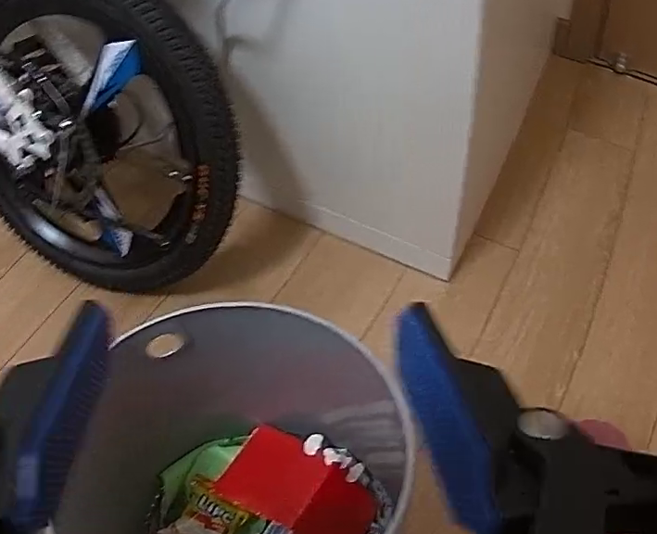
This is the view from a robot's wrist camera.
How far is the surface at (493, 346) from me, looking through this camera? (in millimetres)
645 mm
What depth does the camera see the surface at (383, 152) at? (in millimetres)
583 mm
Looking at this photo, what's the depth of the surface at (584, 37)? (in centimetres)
89.1 cm
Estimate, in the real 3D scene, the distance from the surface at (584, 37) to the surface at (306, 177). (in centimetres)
60.6 cm
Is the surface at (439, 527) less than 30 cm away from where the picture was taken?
no
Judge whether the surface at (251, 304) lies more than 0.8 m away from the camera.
no
